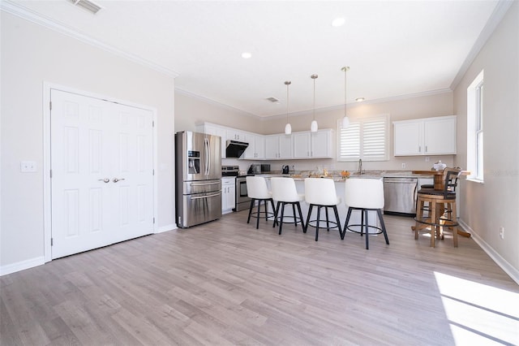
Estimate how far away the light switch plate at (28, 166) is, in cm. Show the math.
Edge pixels: (20, 166), (36, 166)
True size ≈ 18.5 cm
Size in the image = 36 - 20 = 16 px
Focal length ≈ 230 px
Distance from the camera = focal length * true size / size in the image = 230 * 18.5 / 16 = 265.9 cm
